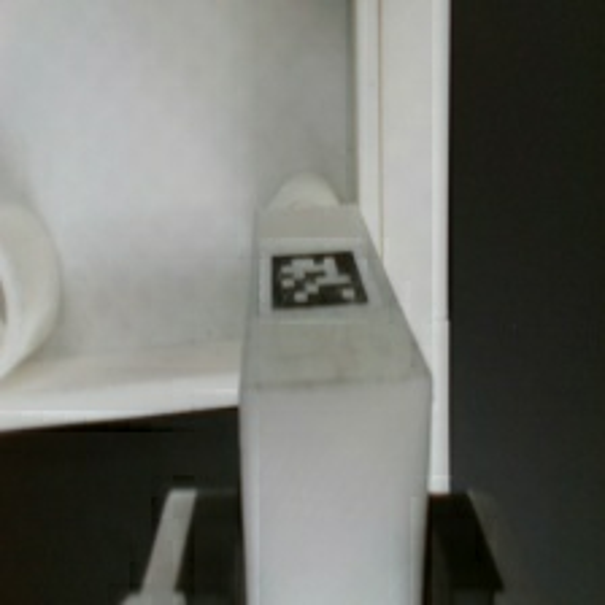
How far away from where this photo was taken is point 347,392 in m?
0.065

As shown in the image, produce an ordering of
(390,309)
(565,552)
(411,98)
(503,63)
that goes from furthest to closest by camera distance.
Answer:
(565,552) → (503,63) → (411,98) → (390,309)

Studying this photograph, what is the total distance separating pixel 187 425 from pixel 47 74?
0.093 m

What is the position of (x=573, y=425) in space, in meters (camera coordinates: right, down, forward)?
(0.107, 0.029, 0.171)

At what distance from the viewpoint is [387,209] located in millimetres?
136

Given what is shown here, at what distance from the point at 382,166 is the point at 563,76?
0.076 metres

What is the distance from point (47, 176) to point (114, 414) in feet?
0.206

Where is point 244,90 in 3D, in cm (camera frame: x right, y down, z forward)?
(-2.3, -4.3, 15.9)

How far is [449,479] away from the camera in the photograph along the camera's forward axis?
176mm

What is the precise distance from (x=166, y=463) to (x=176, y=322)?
36 millimetres

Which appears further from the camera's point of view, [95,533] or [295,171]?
[95,533]

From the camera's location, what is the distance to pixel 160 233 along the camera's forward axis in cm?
16.7

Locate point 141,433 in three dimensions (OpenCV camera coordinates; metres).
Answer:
(-0.069, 0.032, 0.180)

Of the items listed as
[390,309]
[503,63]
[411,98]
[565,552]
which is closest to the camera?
[390,309]

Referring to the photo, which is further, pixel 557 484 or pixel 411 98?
pixel 557 484

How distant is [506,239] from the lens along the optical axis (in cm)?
16.3

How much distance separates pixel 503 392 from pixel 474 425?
0.044 feet

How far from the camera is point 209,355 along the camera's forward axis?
160 mm

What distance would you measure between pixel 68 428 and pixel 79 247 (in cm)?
4.5

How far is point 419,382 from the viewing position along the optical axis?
0.216ft

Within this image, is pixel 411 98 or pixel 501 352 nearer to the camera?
pixel 411 98

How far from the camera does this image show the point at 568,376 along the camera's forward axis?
169 millimetres

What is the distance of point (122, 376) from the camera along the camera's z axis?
15.4 centimetres
